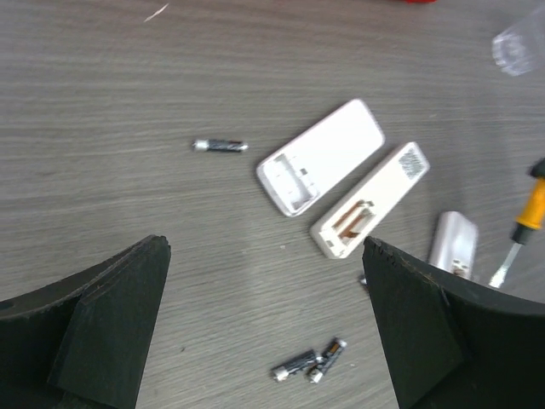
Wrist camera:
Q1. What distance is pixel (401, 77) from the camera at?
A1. 37.5 centimetres

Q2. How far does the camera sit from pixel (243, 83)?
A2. 28.8 centimetres

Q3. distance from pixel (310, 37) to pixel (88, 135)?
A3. 22.4 centimetres

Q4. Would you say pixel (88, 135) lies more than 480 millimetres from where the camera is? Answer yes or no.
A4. no

